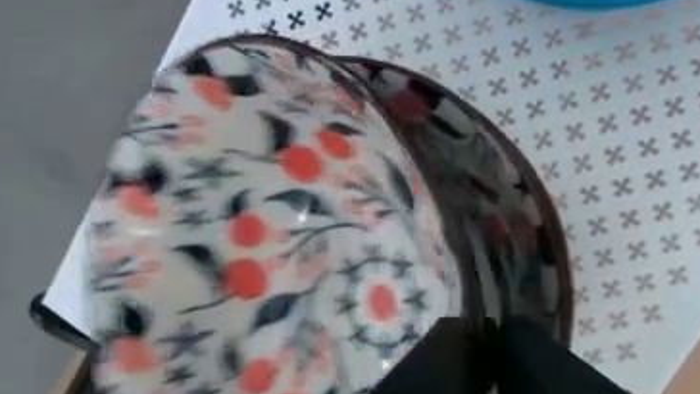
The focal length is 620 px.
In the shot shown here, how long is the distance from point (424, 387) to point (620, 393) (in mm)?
24

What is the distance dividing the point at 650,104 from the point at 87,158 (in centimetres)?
136.8

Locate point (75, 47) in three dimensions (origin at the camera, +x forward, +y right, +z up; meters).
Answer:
(1.410, -0.574, 0.315)

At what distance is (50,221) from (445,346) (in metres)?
1.50

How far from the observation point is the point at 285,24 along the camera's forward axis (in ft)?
0.82

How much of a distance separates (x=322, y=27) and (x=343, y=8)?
0.01 metres

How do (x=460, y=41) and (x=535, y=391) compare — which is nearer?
(x=535, y=391)

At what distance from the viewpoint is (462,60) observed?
0.746 feet

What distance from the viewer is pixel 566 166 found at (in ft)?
0.70

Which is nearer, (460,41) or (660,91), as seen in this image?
(660,91)

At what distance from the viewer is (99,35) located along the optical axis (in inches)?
54.89

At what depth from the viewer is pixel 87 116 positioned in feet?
4.60

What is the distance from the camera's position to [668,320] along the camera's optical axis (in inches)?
8.01

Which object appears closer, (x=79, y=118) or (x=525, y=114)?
(x=525, y=114)

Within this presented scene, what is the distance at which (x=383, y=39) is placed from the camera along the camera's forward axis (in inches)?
9.35

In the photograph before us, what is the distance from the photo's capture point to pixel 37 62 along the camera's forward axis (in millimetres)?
1438

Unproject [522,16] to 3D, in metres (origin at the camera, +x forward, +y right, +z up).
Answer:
(0.221, 0.062, 0.064)
